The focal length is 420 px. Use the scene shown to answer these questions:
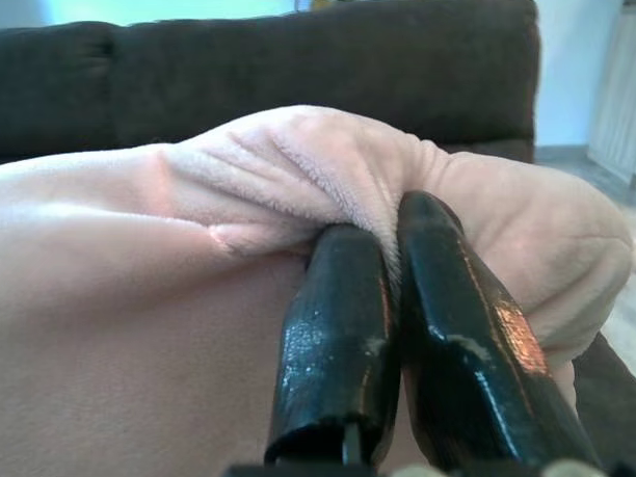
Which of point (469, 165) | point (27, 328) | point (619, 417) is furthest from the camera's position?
point (619, 417)

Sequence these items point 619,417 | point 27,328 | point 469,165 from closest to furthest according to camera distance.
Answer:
point 27,328
point 469,165
point 619,417

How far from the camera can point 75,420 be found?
0.279 feet

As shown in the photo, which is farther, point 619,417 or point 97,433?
point 619,417

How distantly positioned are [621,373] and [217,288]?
0.492 m

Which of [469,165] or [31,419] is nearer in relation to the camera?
[31,419]

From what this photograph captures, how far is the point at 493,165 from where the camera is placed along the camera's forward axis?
106 mm

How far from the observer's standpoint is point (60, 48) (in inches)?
29.07

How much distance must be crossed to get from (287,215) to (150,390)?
0.152 ft

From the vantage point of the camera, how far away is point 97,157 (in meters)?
0.107

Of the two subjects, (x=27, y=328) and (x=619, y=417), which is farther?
(x=619, y=417)

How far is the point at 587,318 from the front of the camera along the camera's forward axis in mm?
96

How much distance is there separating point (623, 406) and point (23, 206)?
1.565 ft

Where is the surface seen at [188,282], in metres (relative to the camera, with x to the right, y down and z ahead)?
(-0.028, 0.009, 0.091)

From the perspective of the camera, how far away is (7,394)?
82 millimetres

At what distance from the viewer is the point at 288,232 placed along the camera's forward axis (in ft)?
0.285

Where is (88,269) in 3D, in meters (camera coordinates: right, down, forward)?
(-0.047, 0.006, 0.086)

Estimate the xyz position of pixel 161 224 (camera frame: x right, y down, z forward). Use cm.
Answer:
(-3.5, -0.3, 9.2)

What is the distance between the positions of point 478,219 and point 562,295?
0.083 ft

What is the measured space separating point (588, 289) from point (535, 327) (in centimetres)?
1.5

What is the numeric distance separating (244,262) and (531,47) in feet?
2.304

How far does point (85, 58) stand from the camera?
0.740 meters

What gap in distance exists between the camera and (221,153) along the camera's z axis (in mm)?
92
